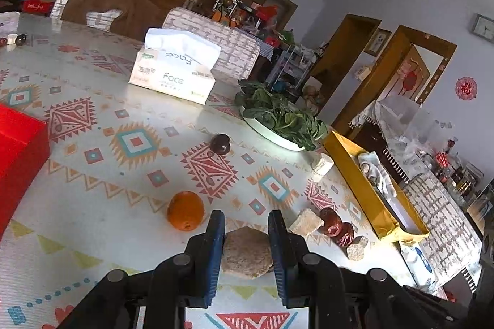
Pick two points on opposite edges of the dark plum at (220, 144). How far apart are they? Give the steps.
True span: about 2.8 cm
Edge pixels: (220, 133), (220, 155)
Span in the image = 155 - 133 = 22 px
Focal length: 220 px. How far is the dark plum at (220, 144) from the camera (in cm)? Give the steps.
Distance = focal length * true span / span in the image = 220 * 2.8 / 22 = 28.0 cm
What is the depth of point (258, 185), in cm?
27.4
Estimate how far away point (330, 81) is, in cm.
317.0
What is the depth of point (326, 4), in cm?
363.1
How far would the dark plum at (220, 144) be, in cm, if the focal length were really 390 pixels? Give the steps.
Distance = focal length * true span / span in the image = 390 * 2.8 / 22 = 49.6 cm
